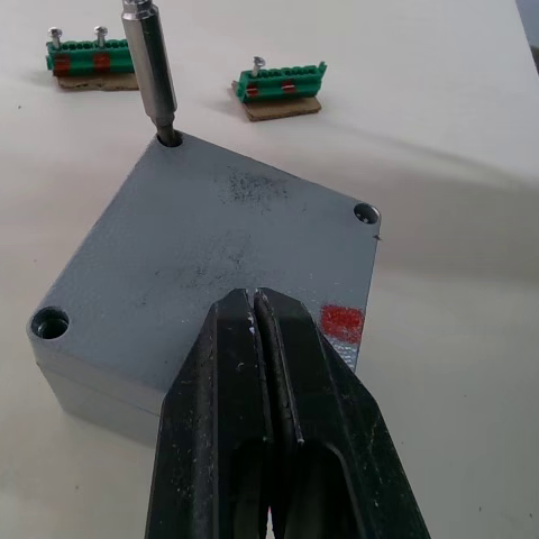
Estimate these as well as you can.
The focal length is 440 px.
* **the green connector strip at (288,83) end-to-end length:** 43 millimetres
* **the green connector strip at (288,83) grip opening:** 13 millimetres
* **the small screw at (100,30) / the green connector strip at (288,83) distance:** 91 millimetres
